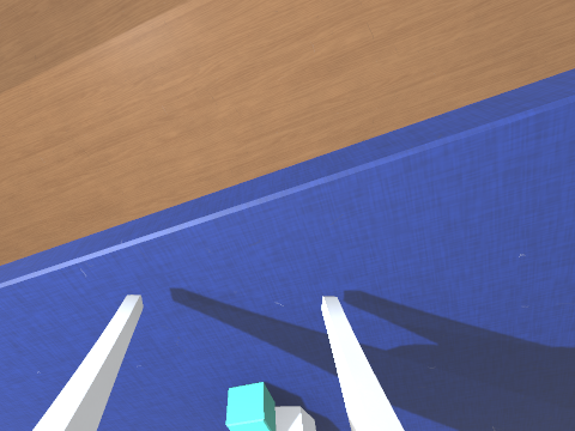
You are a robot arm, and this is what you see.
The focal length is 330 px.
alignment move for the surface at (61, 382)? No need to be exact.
left by 13 centimetres and down by 10 centimetres

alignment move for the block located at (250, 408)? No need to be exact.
right by 1 centimetre and down by 10 centimetres

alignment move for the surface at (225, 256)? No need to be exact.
left by 0 centimetres and up by 2 centimetres

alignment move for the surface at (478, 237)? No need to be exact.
right by 12 centimetres and up by 3 centimetres

